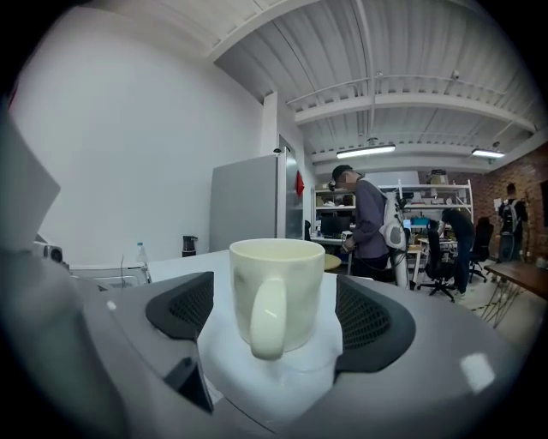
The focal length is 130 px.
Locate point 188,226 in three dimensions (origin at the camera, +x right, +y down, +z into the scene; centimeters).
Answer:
(-57.1, 7.5, 77.4)

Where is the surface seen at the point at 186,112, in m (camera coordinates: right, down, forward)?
(-0.653, -0.764, 0.697)

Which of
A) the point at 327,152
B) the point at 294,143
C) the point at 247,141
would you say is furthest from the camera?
the point at 327,152

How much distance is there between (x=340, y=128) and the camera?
2070 mm

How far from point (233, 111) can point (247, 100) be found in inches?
14.71

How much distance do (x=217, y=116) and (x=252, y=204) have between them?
93.7 cm

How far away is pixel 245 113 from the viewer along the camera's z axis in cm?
121.5

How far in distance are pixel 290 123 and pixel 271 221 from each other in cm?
176.8

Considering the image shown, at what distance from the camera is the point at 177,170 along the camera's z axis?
70.7cm

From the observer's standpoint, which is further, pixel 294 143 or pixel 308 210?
pixel 308 210

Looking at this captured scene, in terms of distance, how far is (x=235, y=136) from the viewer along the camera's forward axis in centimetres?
111.6

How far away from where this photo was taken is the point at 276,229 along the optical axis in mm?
626

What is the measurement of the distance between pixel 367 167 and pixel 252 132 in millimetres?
2924

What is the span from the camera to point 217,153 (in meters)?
0.956

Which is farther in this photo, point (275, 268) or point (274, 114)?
point (274, 114)

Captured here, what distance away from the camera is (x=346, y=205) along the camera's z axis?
114.99 inches

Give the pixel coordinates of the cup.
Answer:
[276,287]

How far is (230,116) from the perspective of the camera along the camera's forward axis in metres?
1.049
